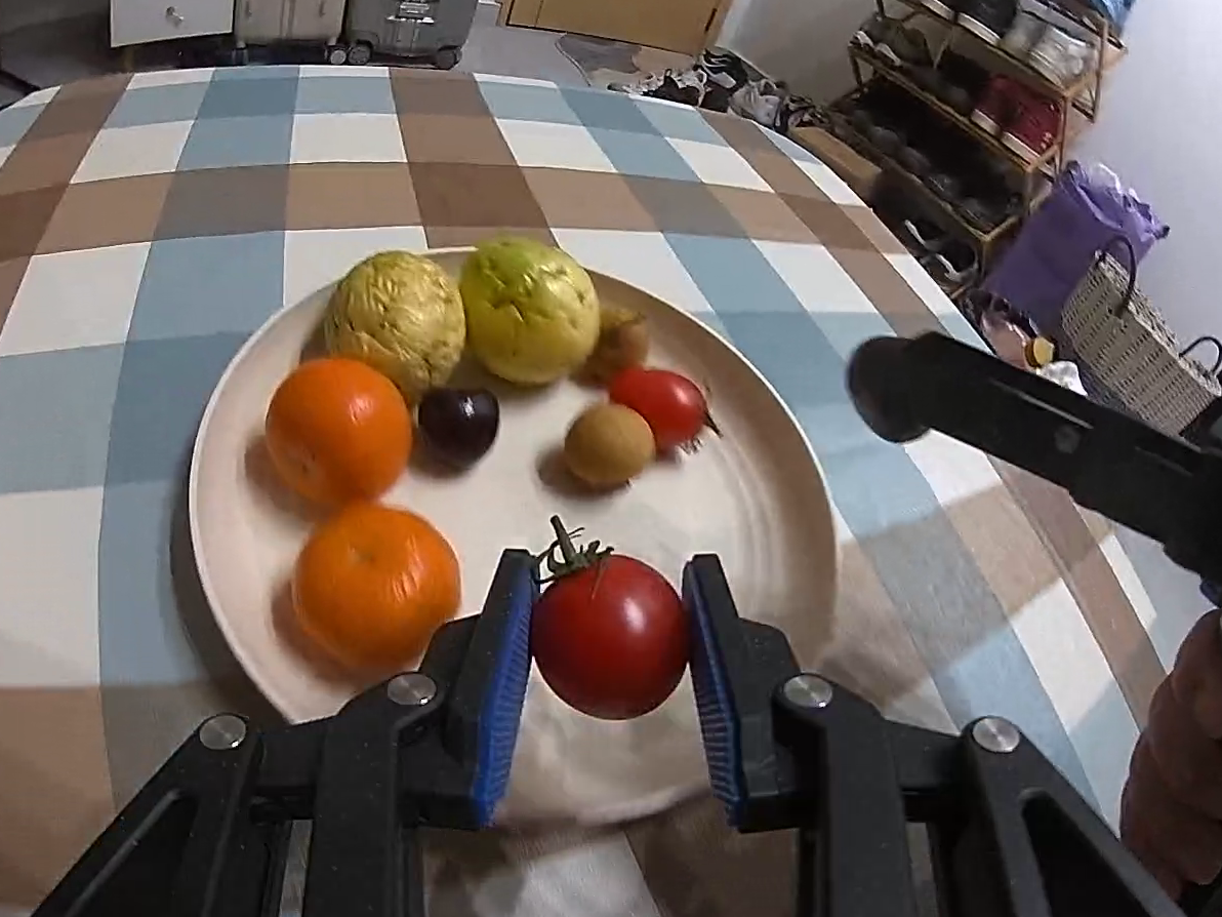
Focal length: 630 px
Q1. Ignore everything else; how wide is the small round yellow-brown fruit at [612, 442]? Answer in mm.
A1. approx. 32 millimeters

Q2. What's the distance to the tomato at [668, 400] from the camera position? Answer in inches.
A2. approx. 9.6 inches

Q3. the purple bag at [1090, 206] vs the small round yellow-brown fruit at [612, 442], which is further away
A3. the purple bag

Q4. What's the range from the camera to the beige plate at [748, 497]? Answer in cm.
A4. approx. 25.7 centimeters

